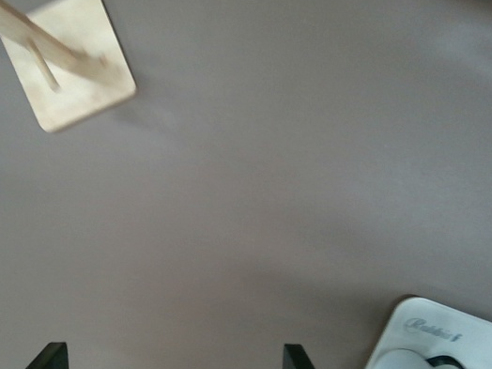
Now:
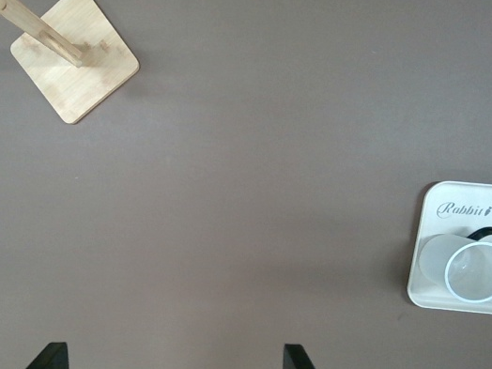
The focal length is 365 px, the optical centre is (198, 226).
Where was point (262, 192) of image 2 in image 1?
[232, 257]
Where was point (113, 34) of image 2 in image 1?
[115, 49]
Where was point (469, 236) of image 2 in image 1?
[430, 359]
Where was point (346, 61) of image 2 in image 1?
[355, 147]
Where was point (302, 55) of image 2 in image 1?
[311, 128]
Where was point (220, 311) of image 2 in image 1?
[157, 364]
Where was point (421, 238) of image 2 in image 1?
[381, 347]
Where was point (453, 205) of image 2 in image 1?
[424, 322]
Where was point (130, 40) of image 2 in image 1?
[132, 61]
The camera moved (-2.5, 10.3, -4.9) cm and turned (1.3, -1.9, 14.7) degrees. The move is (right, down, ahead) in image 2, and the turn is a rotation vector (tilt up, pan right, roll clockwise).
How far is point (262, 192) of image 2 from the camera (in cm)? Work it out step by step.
Same point in image 1: (232, 257)
Lens distortion: small
With the camera's turn undone = (232, 257) rotated by (-1.3, 1.9, -14.7) degrees = (252, 254)
Shift in y = 254 - 192 = 62 px
Pixels from centre = 254 - 226 = 28 px
Depth = (focal length * move down - pixels from centre * move ahead) / shift = (365 * 10.3 - 28 * (-4.9)) / 62 = (3759.5 - (-137.2)) / 62 = 3896.7 / 62 = 62.8 cm
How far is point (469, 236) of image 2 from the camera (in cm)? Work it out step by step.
Same point in image 1: (430, 359)
Lens distortion: small
With the camera's turn undone = (430, 359) rotated by (-1.3, 1.9, -14.7) degrees = (477, 305)
Shift in y = 305 - 236 = 69 px
Pixels from centre = 305 - 226 = 79 px
Depth = (focal length * move down - pixels from centre * move ahead) / shift = (365 * 10.3 - 79 * (-4.9)) / 69 = (3759.5 - (-387.1)) / 69 = 4146.6 / 69 = 60.1 cm
